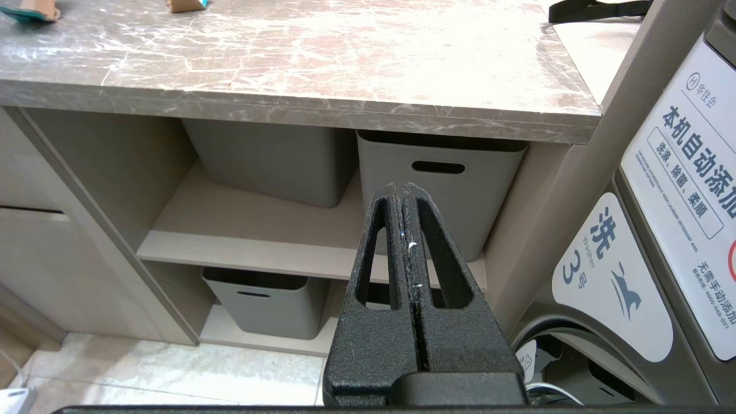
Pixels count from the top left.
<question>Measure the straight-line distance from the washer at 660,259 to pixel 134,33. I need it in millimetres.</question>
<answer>About 656 millimetres.</answer>
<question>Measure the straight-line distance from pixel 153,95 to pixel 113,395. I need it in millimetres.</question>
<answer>About 972 millimetres.</answer>
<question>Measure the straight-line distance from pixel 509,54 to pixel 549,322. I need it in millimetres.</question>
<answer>About 334 millimetres.</answer>
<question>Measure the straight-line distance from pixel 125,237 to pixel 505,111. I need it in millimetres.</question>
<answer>About 741 millimetres.</answer>
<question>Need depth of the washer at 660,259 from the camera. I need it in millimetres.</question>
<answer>Its depth is about 267 millimetres.</answer>
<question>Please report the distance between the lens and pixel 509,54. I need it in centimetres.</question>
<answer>Estimated at 47.4 centimetres.</answer>
